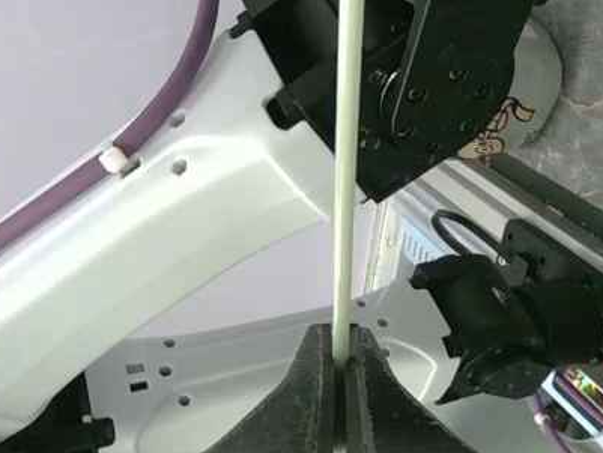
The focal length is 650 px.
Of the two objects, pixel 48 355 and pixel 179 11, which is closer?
pixel 48 355

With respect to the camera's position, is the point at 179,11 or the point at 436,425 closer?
the point at 436,425

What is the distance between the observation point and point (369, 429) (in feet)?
0.282

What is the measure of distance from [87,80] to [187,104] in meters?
0.379

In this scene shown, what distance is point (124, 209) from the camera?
0.217 meters

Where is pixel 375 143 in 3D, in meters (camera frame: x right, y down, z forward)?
(0.024, -0.026, 0.207)

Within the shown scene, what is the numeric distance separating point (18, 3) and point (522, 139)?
1.303 feet

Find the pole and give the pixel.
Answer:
[349,128]

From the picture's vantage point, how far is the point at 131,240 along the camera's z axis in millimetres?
219

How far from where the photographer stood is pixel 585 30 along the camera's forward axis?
440mm

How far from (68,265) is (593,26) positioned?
380 mm

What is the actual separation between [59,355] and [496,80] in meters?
0.181

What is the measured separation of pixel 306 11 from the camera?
0.213 meters

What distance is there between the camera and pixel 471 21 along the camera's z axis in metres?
0.178

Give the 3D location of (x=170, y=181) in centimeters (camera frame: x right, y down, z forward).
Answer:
(-4.1, -1.4, 21.3)

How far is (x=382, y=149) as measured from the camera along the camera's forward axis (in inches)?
8.25

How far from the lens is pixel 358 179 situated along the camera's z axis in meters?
0.218

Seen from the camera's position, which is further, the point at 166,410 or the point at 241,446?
the point at 166,410
